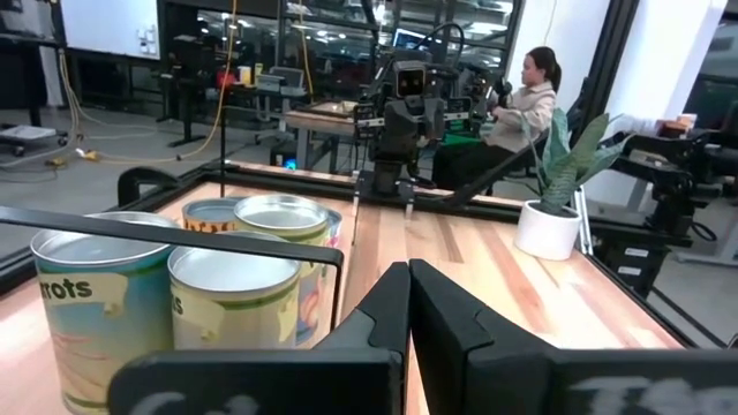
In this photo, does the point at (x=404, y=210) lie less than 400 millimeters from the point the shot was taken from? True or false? False
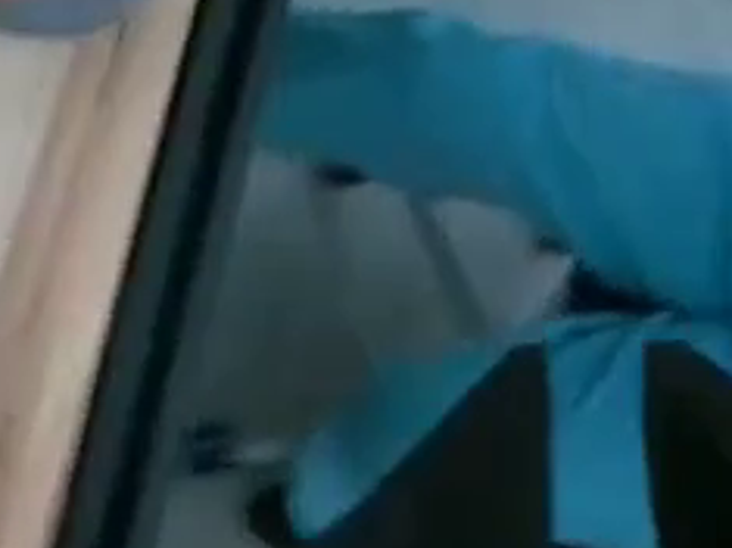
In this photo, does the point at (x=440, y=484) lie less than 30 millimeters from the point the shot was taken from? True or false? False
